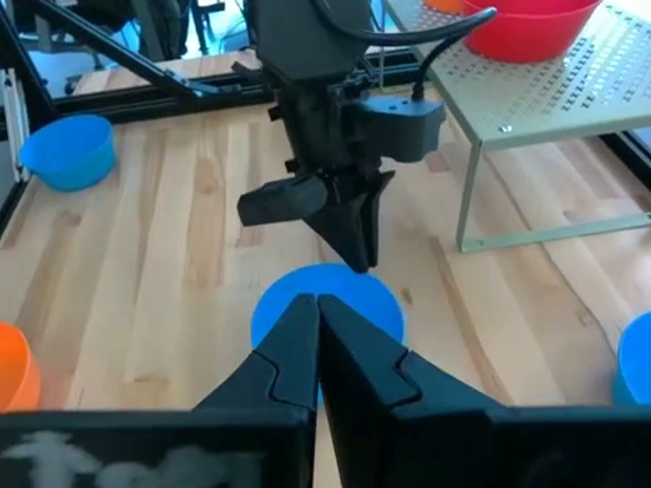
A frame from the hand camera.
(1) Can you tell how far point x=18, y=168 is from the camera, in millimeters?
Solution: 577
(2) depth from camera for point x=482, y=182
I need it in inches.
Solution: 21
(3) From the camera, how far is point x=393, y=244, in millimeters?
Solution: 470
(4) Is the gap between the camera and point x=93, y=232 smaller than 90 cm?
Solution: yes
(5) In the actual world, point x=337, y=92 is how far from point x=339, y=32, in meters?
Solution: 0.07
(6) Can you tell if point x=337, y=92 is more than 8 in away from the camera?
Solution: yes
